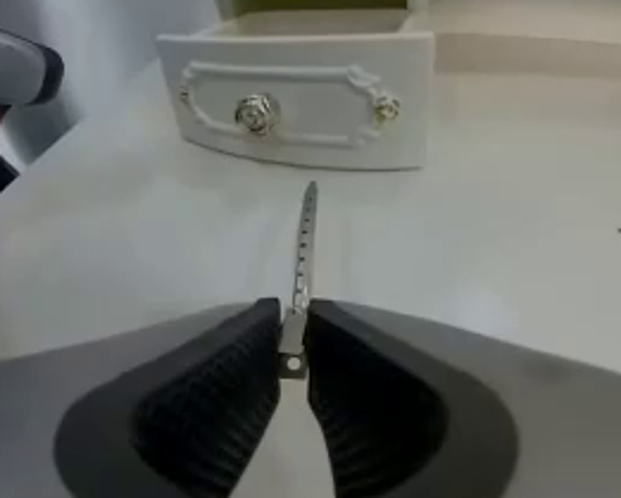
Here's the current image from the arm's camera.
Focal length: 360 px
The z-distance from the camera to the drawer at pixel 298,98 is 17.7 cm.
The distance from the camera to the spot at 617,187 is 17.1 cm.
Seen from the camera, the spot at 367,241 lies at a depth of 17.9 cm.
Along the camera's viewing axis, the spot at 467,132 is 21.6 cm out.
